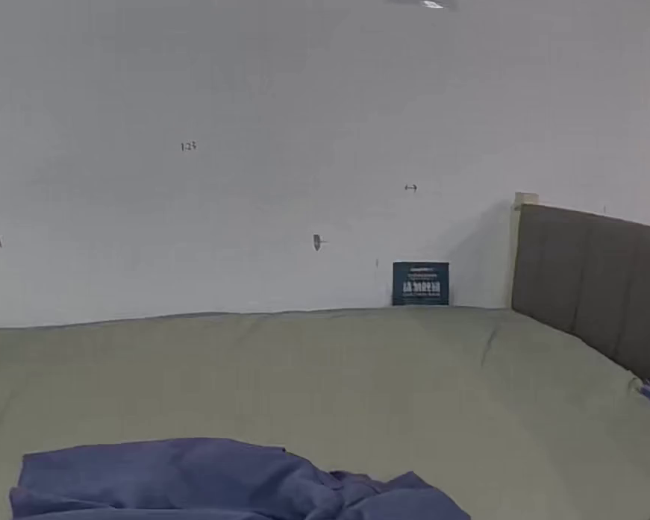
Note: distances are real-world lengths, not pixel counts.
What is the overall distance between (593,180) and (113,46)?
1520 millimetres

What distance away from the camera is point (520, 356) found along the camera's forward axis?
79.4 centimetres

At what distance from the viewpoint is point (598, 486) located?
1.339 feet

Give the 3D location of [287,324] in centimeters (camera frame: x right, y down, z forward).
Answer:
(-8.8, 15.4, 100.3)

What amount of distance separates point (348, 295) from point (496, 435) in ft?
2.40

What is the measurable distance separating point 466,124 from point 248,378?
0.97 m

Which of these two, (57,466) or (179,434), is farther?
(179,434)

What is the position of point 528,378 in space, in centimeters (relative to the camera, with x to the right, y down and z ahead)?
(37.1, 19.1, 69.2)

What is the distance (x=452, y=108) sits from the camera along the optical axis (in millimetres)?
1194

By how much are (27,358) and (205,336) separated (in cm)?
41.9

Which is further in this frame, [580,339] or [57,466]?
[580,339]

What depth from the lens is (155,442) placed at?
0.47 m

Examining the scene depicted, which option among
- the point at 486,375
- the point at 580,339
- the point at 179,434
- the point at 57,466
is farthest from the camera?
the point at 580,339

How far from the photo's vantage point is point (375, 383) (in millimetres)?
693

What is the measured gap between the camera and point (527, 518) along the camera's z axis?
36.9 centimetres

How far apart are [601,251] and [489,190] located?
0.47m

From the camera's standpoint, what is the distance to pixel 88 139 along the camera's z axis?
3.437ft

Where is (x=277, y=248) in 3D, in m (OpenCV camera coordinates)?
(-0.131, -0.034, 1.179)

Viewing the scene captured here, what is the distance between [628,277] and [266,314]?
0.86 m

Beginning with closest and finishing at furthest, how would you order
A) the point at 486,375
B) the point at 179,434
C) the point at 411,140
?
the point at 179,434
the point at 486,375
the point at 411,140

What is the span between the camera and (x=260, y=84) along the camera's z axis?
1.11 m

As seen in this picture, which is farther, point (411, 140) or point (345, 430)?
point (411, 140)

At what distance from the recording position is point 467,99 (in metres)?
1.20
